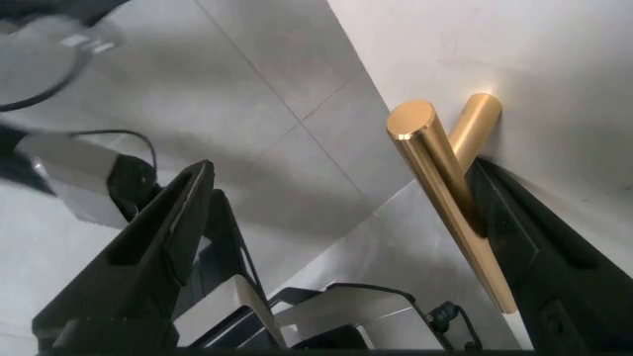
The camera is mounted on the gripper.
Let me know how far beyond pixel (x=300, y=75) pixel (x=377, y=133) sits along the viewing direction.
approx. 5.3 in

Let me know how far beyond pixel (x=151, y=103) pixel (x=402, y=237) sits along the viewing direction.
approx. 10.4 in

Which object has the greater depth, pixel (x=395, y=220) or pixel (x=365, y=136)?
pixel (x=395, y=220)

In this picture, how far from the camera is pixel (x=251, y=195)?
approx. 29.8 in

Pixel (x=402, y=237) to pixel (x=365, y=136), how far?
approx. 11.4 in

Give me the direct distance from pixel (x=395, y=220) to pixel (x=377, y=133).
approx. 10.5 in

